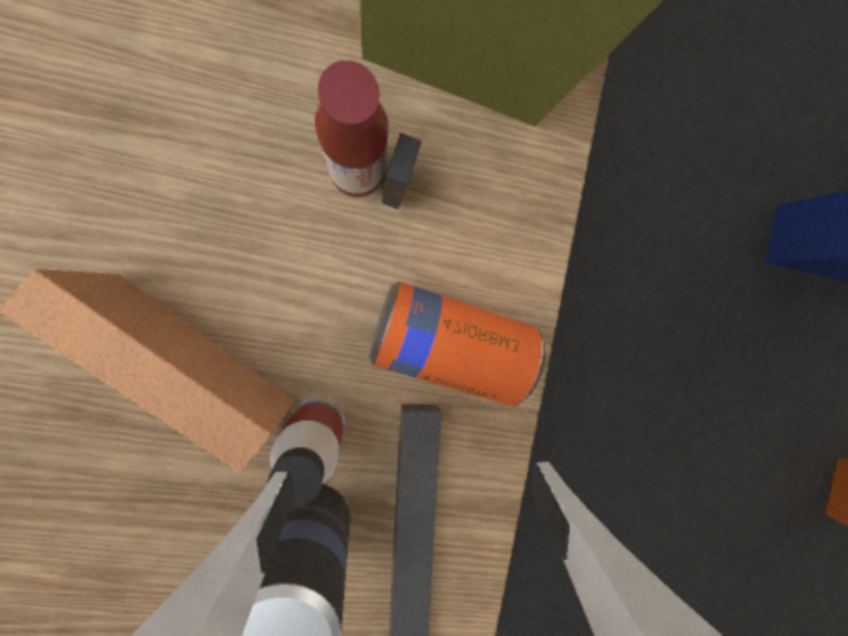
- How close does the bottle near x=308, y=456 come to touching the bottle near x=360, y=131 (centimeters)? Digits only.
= 17
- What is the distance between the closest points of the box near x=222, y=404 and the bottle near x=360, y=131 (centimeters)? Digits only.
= 16
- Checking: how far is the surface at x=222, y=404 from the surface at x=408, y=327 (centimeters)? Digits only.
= 12
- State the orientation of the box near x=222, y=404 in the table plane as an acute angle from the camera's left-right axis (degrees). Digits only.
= 39
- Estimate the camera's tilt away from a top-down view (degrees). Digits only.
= 9
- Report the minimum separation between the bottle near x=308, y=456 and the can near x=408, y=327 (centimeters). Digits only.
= 5
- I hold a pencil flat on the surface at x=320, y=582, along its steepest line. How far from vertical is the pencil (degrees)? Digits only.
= 0
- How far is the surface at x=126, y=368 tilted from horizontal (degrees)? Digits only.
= 0
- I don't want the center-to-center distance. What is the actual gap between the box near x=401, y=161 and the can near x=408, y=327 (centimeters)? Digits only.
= 6
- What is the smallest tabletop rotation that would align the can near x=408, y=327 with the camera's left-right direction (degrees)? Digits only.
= 18
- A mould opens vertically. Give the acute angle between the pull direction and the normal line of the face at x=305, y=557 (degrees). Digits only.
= 90
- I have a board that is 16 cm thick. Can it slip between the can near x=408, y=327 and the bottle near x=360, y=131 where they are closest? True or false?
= False
